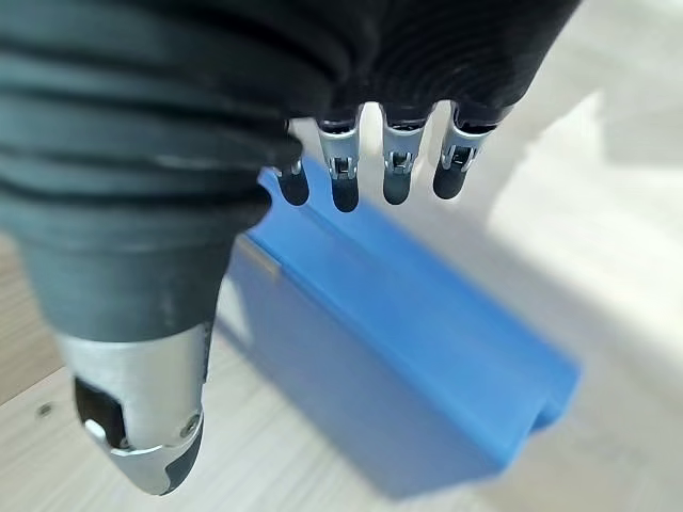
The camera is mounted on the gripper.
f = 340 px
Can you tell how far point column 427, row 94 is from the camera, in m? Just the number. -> 0.07
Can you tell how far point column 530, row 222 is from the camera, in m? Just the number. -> 0.20
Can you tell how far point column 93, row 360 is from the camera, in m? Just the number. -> 0.06
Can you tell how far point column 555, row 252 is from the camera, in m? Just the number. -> 0.20
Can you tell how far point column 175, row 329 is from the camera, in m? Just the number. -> 0.06
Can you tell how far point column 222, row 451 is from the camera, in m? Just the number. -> 0.32
